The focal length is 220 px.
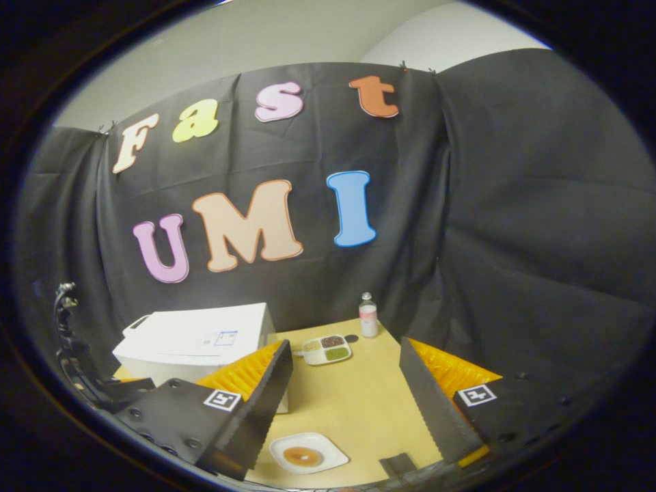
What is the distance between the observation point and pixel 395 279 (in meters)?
0.884

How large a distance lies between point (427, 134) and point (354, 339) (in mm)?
991

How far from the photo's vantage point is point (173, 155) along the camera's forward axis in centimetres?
65.3

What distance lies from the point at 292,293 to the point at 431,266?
60.2 cm

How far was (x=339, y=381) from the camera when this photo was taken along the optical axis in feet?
1.698

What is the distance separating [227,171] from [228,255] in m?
0.354

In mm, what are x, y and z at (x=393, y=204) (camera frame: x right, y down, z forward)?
(255, -184, 811)

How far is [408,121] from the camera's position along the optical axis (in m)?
0.773

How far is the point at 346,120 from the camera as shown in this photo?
29.23 inches

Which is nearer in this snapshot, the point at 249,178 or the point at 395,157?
the point at 249,178

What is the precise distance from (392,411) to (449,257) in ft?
2.325

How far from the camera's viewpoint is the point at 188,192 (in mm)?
689

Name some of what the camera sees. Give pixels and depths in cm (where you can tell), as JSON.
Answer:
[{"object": "worktop", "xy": [363, 403], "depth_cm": 41.2}, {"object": "food plate", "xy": [304, 454]}]

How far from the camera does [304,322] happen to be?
85.2 centimetres

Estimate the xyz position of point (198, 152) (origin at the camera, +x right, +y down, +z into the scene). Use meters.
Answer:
(-0.513, -0.414, 0.673)

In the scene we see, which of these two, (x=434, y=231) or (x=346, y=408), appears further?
(x=434, y=231)

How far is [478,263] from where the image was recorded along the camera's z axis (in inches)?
26.50

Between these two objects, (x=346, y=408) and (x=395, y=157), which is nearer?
(x=346, y=408)
